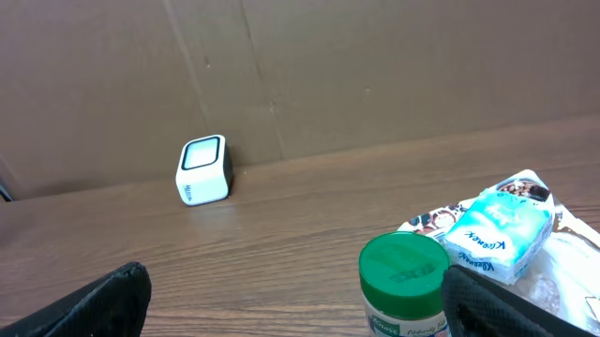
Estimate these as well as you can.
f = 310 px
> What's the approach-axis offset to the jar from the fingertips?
around 10.1 centimeters
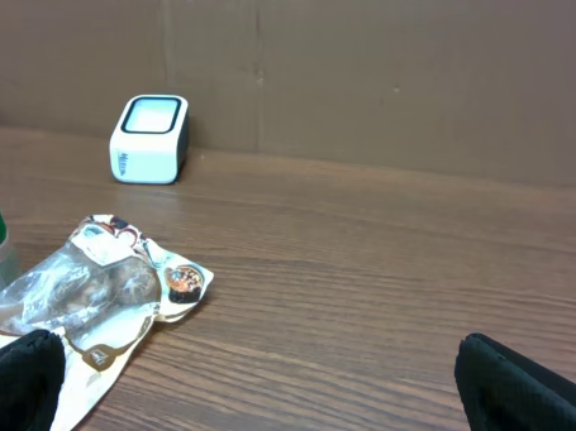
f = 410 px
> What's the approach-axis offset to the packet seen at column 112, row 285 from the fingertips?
around 19.4 centimeters
